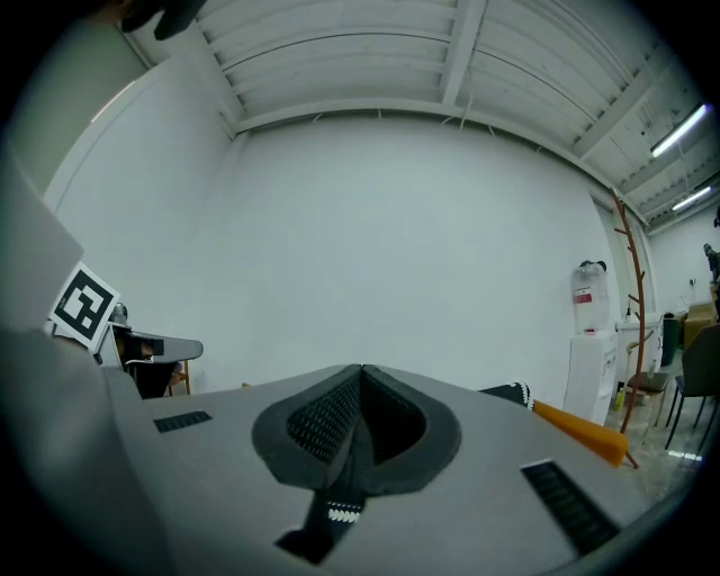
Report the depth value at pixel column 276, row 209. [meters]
1.039 m from the camera.
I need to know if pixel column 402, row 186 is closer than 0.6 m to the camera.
No.
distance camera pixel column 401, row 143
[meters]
The camera is 1.122 m from pixel column 401, row 143.
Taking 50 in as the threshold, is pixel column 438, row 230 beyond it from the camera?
No.
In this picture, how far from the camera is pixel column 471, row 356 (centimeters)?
The camera is 77.2 cm from pixel column 471, row 356.
